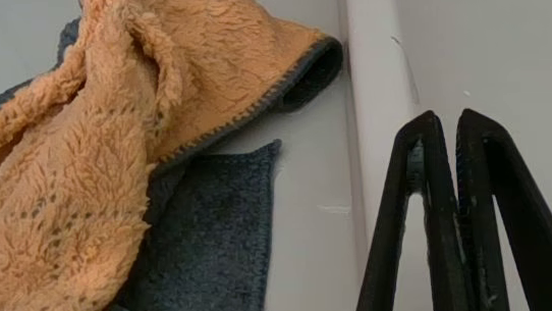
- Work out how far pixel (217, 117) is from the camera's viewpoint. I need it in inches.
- It's 9.4 inches away.
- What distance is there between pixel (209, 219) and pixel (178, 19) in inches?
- I'd say 2.8 inches.
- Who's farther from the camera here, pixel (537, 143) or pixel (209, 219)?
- Pixel (537, 143) sits farther back.
